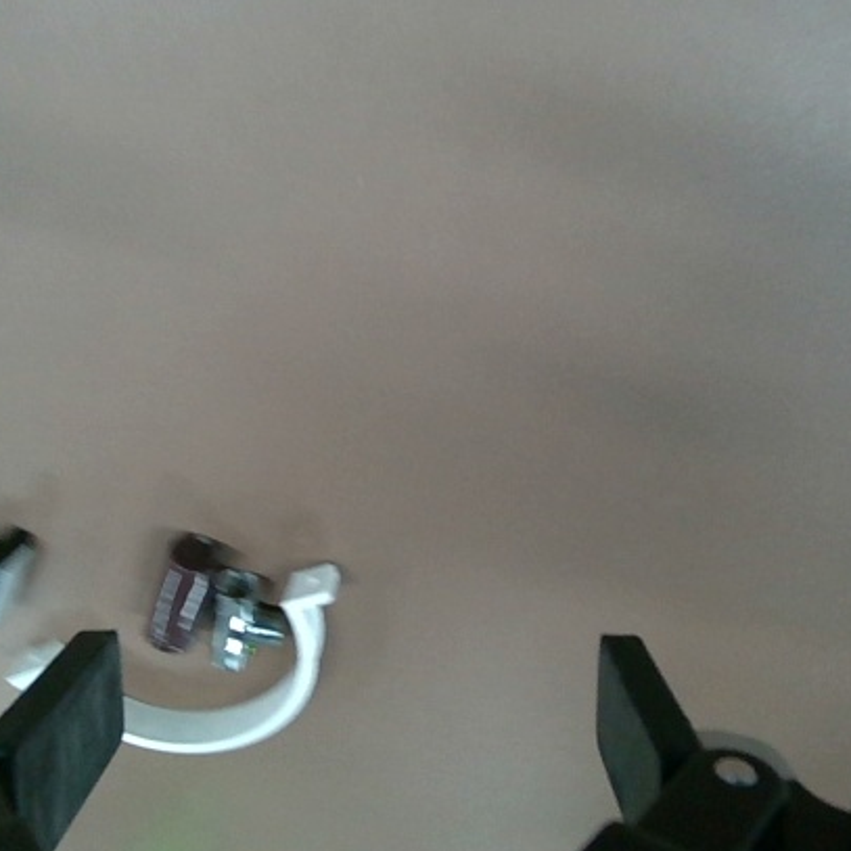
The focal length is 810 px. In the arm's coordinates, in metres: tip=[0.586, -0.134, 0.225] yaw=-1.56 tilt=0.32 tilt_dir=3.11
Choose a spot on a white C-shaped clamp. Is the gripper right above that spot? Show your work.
White C-shaped clamp: at (178, 730)
Going straight down, the gripper lands at: (393, 307)
Offset right in the image ≈ -0.136 m
Offset up in the image ≈ -0.262 m
Image right, in the arm's axes = (cos(yaw), sin(yaw)) = (cos(-1.56), sin(-1.56)) = (0.011, -1.000)
Image up, in the arm's axes = (-sin(yaw), cos(yaw)) = (1.000, 0.011)
Move = offset right · image right + offset up · image up = -0.136 · (0.011, -1.000) + (-0.262) · (1.000, 0.011) = (-0.263, 0.133) m
New position = tip + move = (0.586, -0.134) + (-0.263, 0.133) = (0.323, -0.001) m
Length of the move = √((-0.263)² + 0.133²) = 0.295 m
Lined up (within 0.02 m)? 0.295 ≥ 0.02, so no
